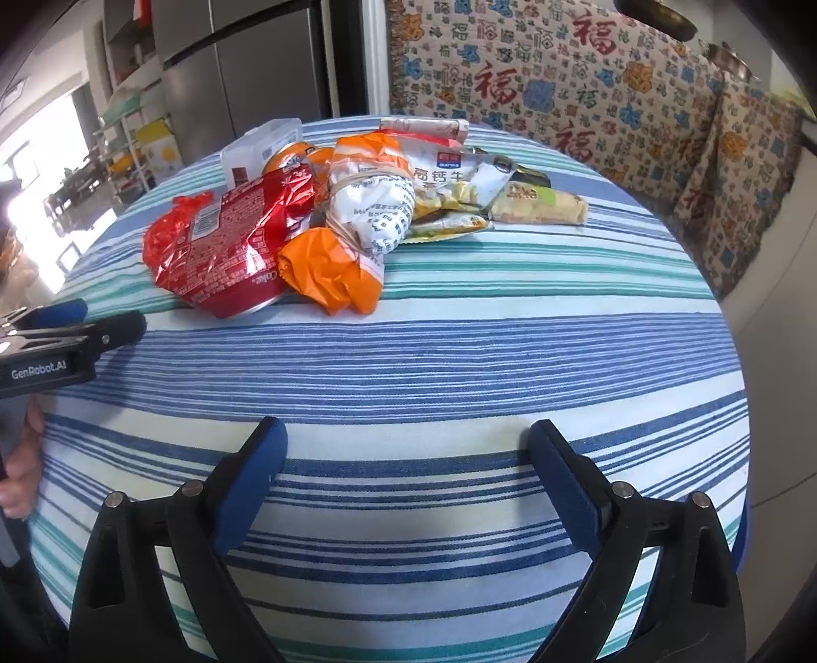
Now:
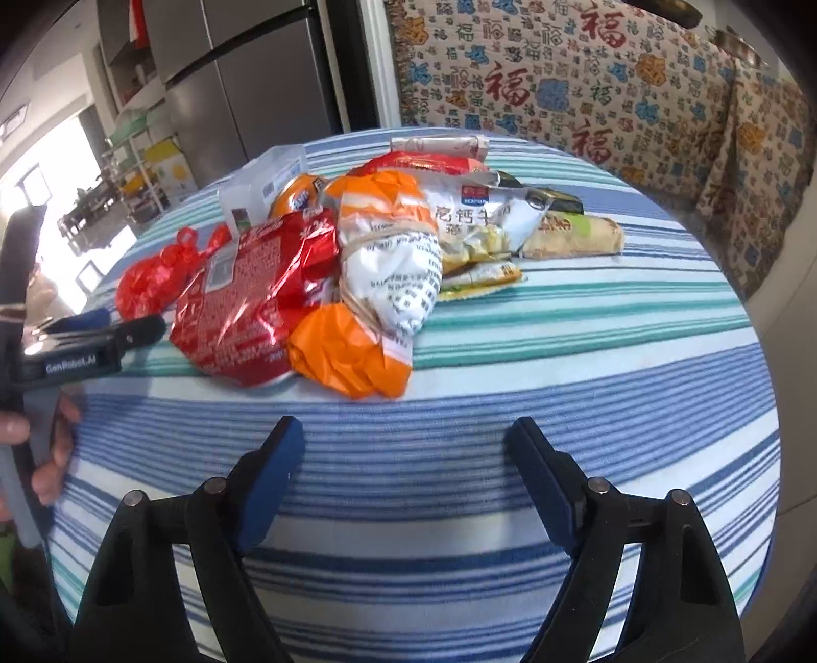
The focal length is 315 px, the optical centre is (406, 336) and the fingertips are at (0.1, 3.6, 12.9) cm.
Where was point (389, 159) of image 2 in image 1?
[377, 132]
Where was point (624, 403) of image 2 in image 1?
[583, 338]
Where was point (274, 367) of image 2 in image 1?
[261, 289]
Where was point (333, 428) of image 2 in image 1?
[314, 344]
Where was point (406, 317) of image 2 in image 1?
[381, 236]
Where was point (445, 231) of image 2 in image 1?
[421, 186]
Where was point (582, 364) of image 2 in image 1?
[543, 304]
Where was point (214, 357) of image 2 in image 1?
[204, 285]
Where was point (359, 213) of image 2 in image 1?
[350, 158]
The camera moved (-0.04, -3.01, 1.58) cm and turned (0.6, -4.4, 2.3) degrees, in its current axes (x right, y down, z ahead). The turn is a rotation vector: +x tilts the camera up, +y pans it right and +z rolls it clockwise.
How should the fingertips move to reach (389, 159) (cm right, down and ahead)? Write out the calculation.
Match in image 1: (377, 132)
Lens distortion: too large to triangulate
Depth by eye ≈ 21.2 cm
Right of the camera ≈ -1.3 cm
Down from the camera ≈ -13.4 cm
Offset = (right, down, depth) − fingertips = (-1.3, -13.4, 21.2) − (0.1, 3.6, 12.9) = (-1.4, -17.0, 8.3) cm
If I closed now, would that point be between the fingertips? no
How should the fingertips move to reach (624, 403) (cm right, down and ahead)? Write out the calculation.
Match in image 1: (583, 338)
Lens distortion: too large to triangulate
Depth by eye ≈ 11.1 cm
Right of the camera ≈ 9.5 cm
Down from the camera ≈ 2.9 cm
Offset = (right, down, depth) − fingertips = (9.5, 2.9, 11.1) − (0.1, 3.6, 12.9) = (9.4, -0.7, -1.8) cm
If I closed now, would that point be between the fingertips? no
